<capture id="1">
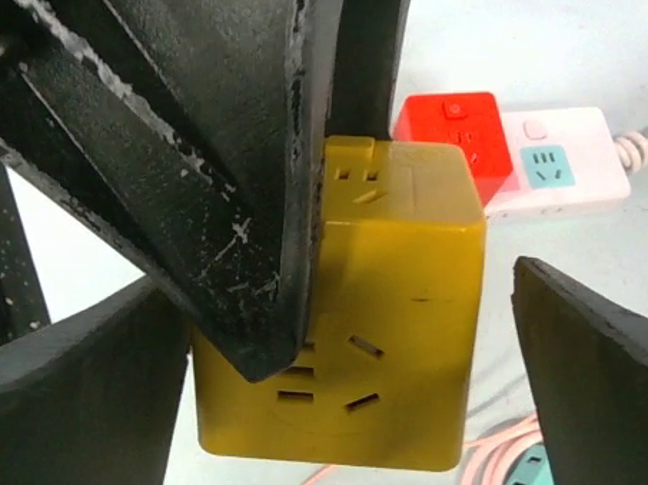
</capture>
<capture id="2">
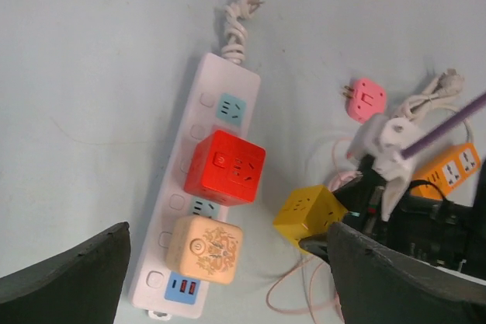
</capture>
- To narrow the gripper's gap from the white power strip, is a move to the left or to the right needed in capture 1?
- right
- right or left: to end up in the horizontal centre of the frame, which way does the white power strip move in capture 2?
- right
